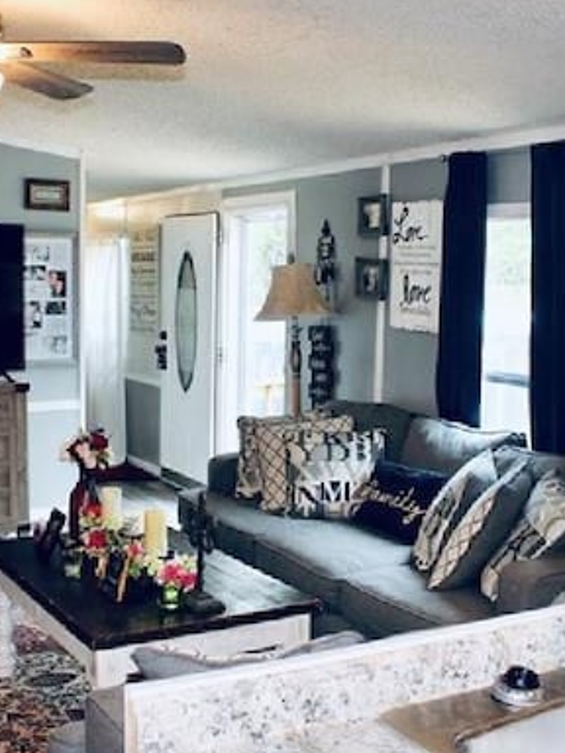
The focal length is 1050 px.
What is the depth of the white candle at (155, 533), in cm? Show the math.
Edges: (155, 507), (155, 558)
True size ~ 17.0 cm
Apparent size = 558 - 507 = 51 px
Depth = focal length * true size / apparent size = 1050 * 17.0 / 51 = 350.0 cm
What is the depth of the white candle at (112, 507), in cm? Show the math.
Edges: (110, 485), (113, 530)
True size ~ 16.0 cm
Apparent size = sqrt((113 - 110)**2 + (530 - 485)**2) = 45 px
Depth = focal length * true size / apparent size = 1050 * 16.0 / 45 = 373.3 cm
